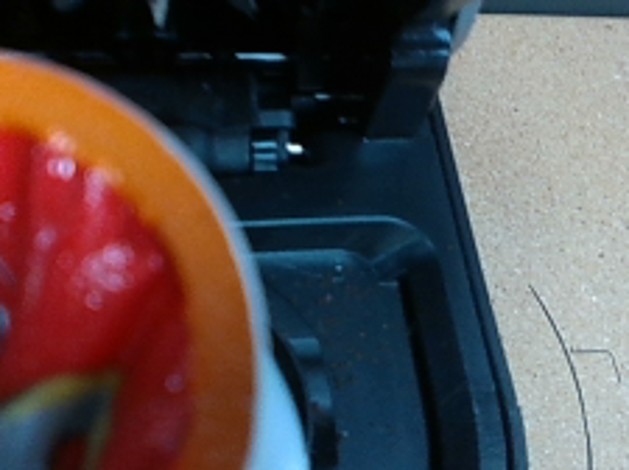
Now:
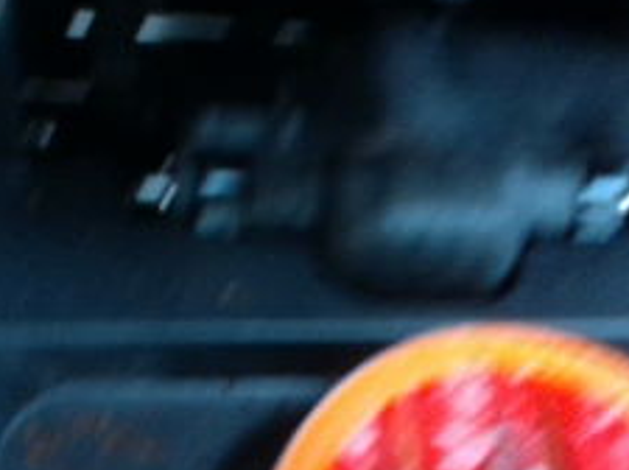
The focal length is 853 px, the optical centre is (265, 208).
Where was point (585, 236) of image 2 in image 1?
[260, 167]
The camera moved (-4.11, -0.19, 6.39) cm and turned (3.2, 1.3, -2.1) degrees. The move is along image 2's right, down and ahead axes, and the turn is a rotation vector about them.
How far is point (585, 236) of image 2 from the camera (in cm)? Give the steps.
Same point in image 1: (260, 167)
Lens distortion: small
Without the rotation = (260, 167) rotated by (-3.2, -1.3, 2.1) degrees = (241, 214)
Disparity in x = 241 - 585 = -344 px
Pixels from centre = 241 - 265 = -24 px
Depth = (focal length · move right - pixels from centre · move ahead) / disparity = (853 · (-4.11) - (-24) · 6.39) / (-344) = (-3505.83 - (-153.36)) / (-344) = -3352.47 / (-344) = 9.7 cm
